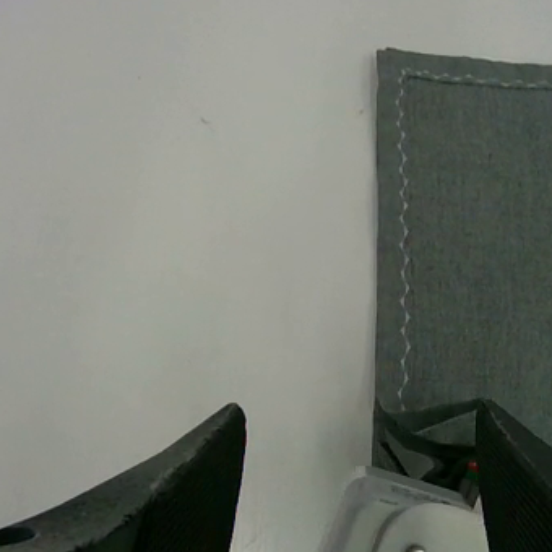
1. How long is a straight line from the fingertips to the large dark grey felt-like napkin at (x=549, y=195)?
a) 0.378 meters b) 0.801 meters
a
